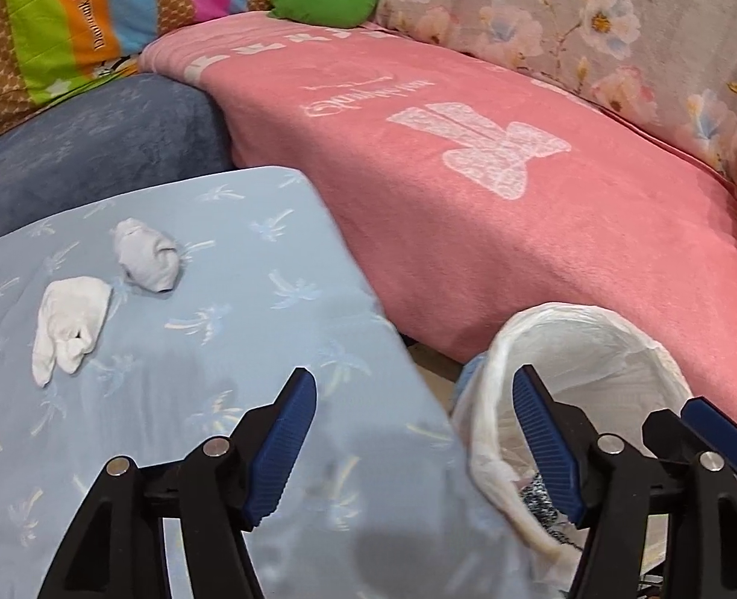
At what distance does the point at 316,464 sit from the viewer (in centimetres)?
22.2

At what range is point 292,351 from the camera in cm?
27.6

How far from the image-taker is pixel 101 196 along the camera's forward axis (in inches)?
20.56

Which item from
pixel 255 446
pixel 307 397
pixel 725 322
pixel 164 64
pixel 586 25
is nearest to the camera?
pixel 255 446

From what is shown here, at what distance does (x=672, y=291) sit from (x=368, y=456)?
36.6 cm

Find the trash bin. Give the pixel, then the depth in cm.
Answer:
[589,328], 31.9 cm

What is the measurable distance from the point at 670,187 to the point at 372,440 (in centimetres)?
65.6

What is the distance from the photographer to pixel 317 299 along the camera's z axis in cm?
31.2

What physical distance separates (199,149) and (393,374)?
636mm

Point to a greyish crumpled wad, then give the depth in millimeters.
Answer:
(146, 259), 268 millimeters

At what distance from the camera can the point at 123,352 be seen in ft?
0.825

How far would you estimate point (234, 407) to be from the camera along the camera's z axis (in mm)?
241

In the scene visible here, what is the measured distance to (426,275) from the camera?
44.1 centimetres

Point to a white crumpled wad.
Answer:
(70, 328)

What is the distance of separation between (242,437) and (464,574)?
18.8cm

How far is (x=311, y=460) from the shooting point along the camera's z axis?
22.4 cm

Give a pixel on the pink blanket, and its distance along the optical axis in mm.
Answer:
[528, 220], 355 mm

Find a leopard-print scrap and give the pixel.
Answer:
(540, 497)

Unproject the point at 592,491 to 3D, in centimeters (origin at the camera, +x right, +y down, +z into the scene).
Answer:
(4.6, 4.3, 6.1)

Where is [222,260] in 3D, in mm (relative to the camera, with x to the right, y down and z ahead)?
(-137, -35, 327)

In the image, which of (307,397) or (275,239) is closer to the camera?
(307,397)

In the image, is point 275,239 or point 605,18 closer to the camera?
point 275,239

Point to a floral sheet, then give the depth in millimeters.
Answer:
[619, 3], 483 millimeters
